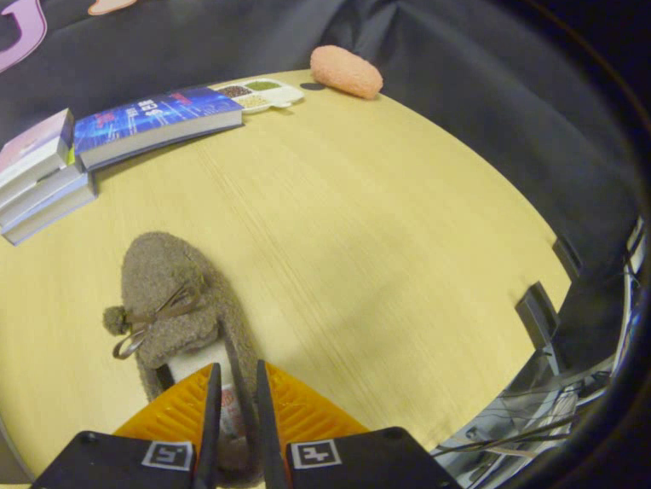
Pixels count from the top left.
The distance between the camera and the divided snack tray @ 261,94 comes out to 48.8 cm.
The distance between the camera and the blue book @ 158,122 comes out to 32.7 cm.
Checking the fuzzy brown slipper-style shoe @ 170,298 against the wooden table @ 375,229, the one with less depth is the fuzzy brown slipper-style shoe.
